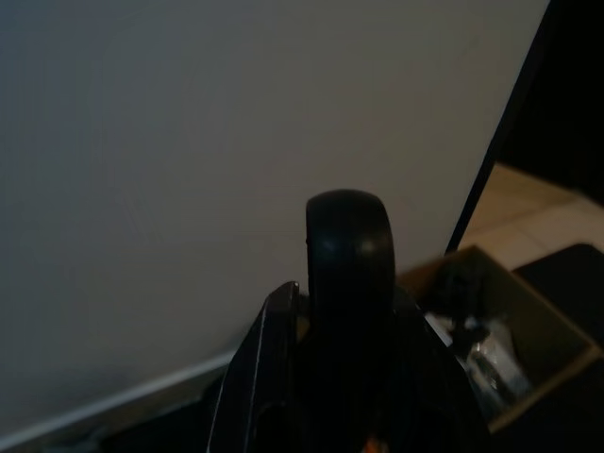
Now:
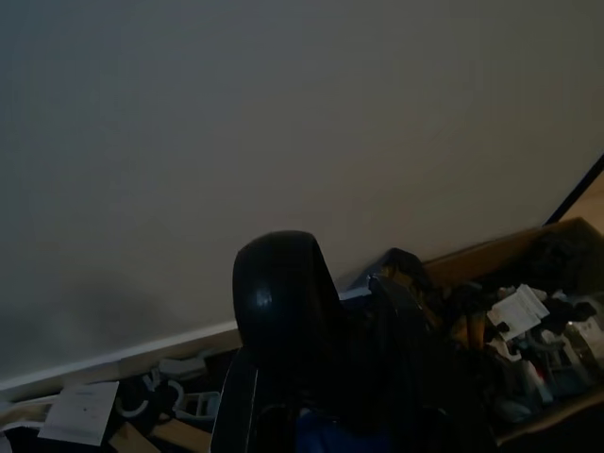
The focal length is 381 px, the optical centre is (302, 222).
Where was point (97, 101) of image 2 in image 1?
out of view
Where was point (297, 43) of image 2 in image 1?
[106, 87]
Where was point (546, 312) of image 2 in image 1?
[450, 341]
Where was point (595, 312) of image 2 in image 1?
[489, 333]
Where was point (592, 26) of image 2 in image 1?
[402, 65]
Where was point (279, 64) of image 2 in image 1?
[93, 107]
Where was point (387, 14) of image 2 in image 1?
[192, 57]
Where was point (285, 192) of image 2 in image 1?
[142, 238]
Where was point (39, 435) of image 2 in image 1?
out of view
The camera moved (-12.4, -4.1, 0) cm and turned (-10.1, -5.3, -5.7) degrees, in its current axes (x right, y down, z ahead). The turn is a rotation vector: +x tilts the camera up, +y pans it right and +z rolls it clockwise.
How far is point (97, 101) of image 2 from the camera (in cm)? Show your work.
Match in image 1: out of view, so can't triangulate
Depth ≈ 31.2 cm
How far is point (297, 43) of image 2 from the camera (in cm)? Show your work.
Match in image 1: (106, 87)
Lens distortion: small
Corrected for the turn = (106, 87) rotated by (10.1, 5.3, 5.7) degrees = (152, -5)
Disparity in x = 152 - 297 = -145 px
Pixels from centre = 152 - 302 = -150 px
Depth = (focal length × move right - pixels from centre × move ahead) / disparity = (381 × (-12.4) - (-150) × 0) / (-145) = (-4724.4 - 0) / (-145) = -4724.4 / (-145) = 32.6 cm
